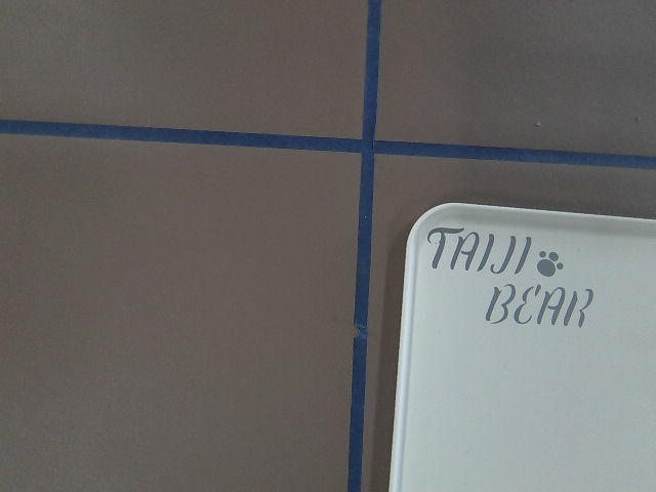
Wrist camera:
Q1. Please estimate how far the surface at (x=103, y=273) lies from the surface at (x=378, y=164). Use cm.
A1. 21.4 centimetres

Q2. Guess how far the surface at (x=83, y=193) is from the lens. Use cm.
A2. The camera is 34.1 centimetres from the surface at (x=83, y=193).

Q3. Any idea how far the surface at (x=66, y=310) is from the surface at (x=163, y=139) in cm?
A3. Around 14.0 centimetres.

